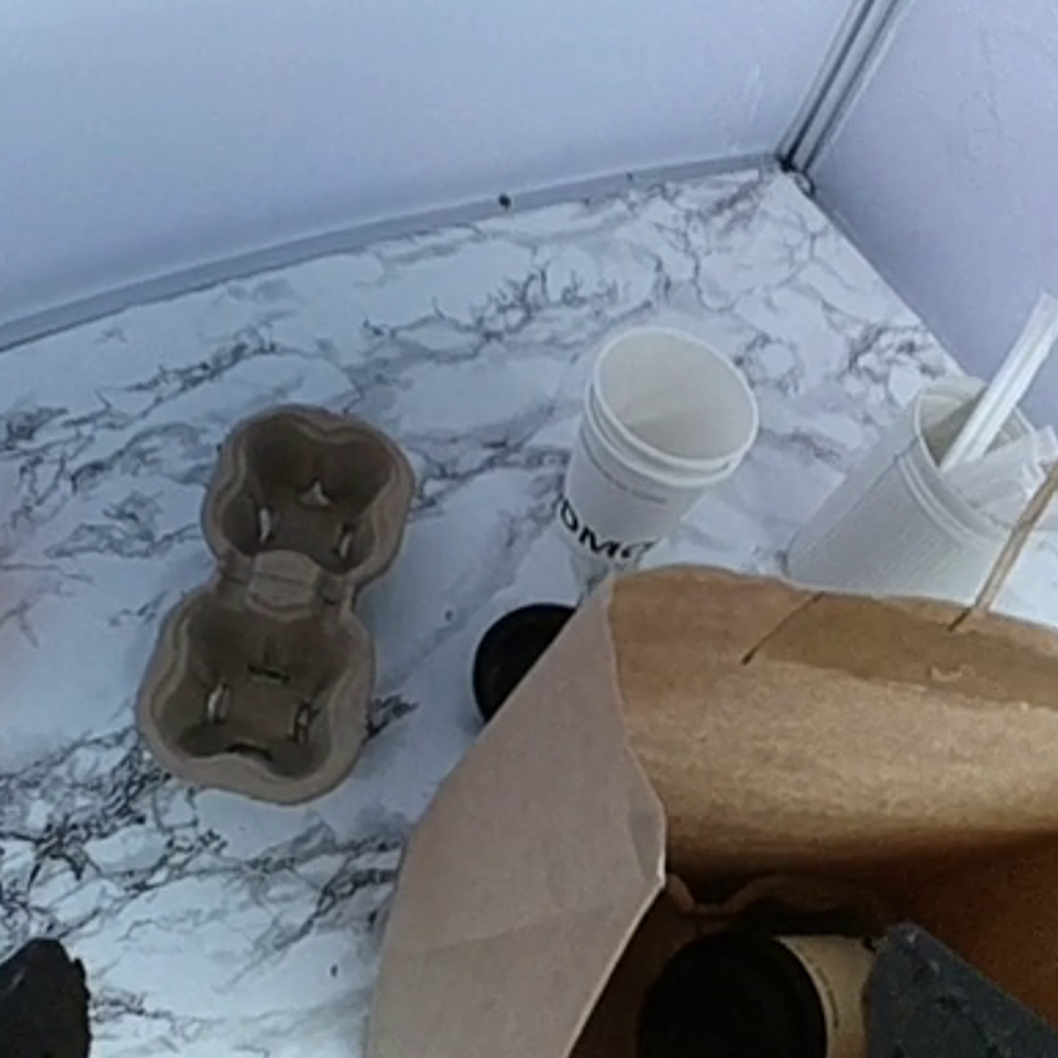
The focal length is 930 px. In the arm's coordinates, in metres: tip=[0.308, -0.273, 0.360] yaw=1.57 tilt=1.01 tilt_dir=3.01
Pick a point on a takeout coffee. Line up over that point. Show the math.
Takeout coffee: pixel (759, 1029)
Going straight down, the gripper lands at: (326, 1031)
Offset right in the picture ~ 0.153 m
Offset up in the picture ~ -0.006 m
Picture right, in the arm's axes = (cos(yaw), sin(yaw)) = (cos(1.57), sin(1.57)) = (0.001, 1.000)
Picture up, in the arm's axes = (-sin(yaw), cos(yaw)) = (-1.000, 0.001)
Move = offset right * picture right + offset up * picture up = 0.153 * (0.001, 1.000) + (-0.006) * (-1.000, 0.001) = (0.006, 0.153) m
Target = tip + move = (0.308, -0.273) + (0.006, 0.153) = (0.314, -0.120) m
Length of the move = sqrt(0.006**2 + 0.153**2) = 0.153 m
Lined up before moving (within 0.02 m)? 0.153 >= 0.02, so no
